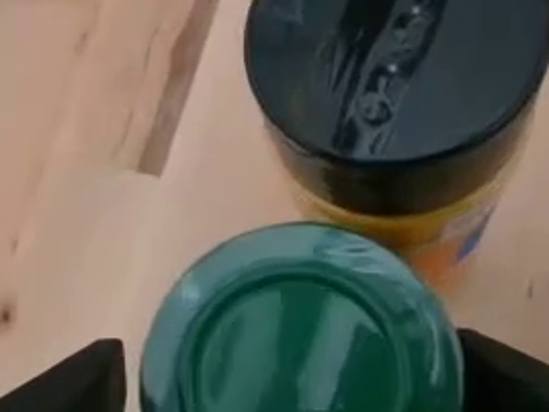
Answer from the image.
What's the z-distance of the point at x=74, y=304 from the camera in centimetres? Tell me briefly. Around 21.4 centimetres.
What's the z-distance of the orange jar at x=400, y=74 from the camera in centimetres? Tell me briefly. Around 9.7 centimetres.
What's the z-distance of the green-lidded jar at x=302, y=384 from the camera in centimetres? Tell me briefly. Around 9.0 centimetres.
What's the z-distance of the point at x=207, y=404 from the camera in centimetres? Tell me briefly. Around 9.0 centimetres.
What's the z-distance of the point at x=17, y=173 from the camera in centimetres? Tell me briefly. Around 23.3 centimetres.
